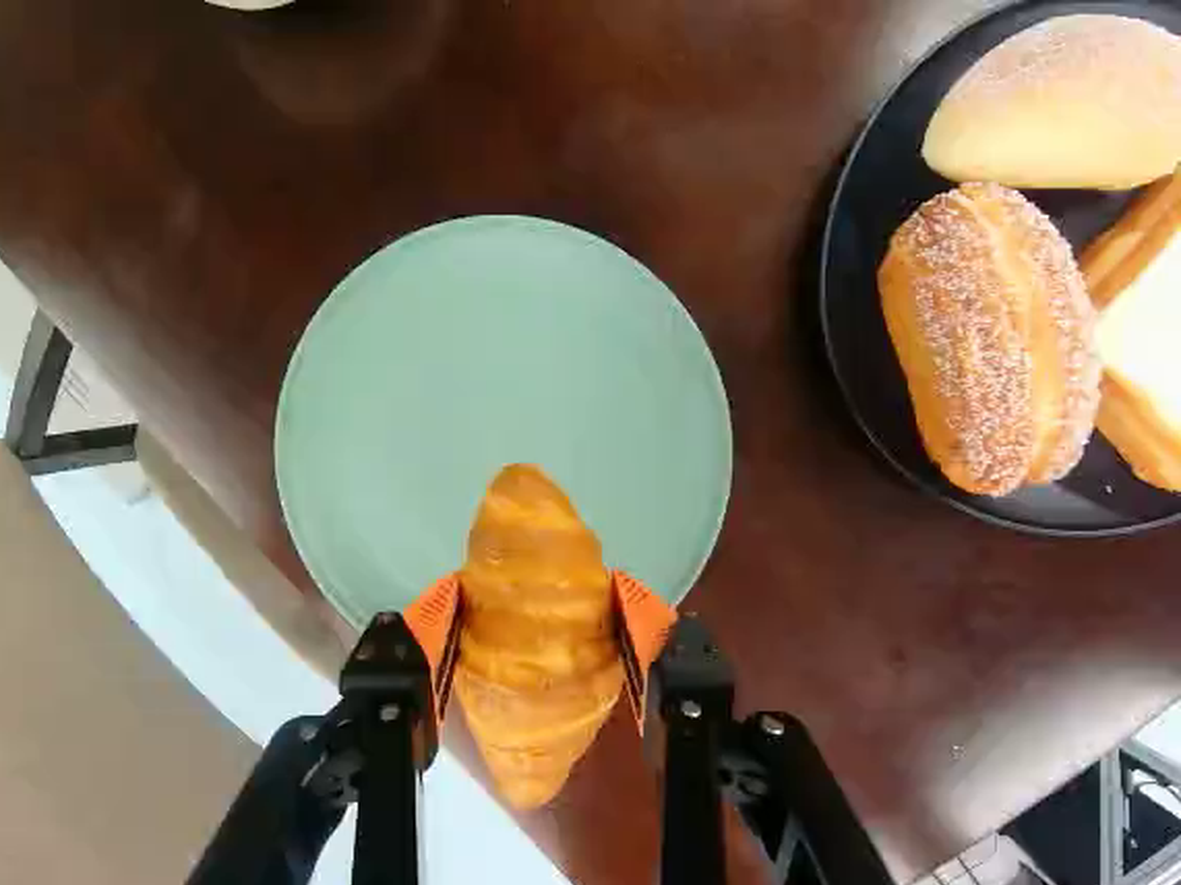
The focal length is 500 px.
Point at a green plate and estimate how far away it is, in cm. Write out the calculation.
Position in the image: (489, 342)
Endpoints: (277, 432), (725, 397)
Size in the image = sqrt((725 - 277)^2 + (432 - 397)^2) = 449 px
True size: about 25.3 cm
Depth = focal length * true size / size in the image = 500 * 25.3 / 449 = 28.2 cm
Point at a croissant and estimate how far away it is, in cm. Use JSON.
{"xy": [540, 673], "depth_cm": 16.7}
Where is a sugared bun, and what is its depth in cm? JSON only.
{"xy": [981, 284], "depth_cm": 19.7}
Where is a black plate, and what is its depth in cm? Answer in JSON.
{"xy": [888, 180], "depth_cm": 24.2}
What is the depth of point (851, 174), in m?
0.235
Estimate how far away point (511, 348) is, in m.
0.274
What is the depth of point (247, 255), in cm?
29.4
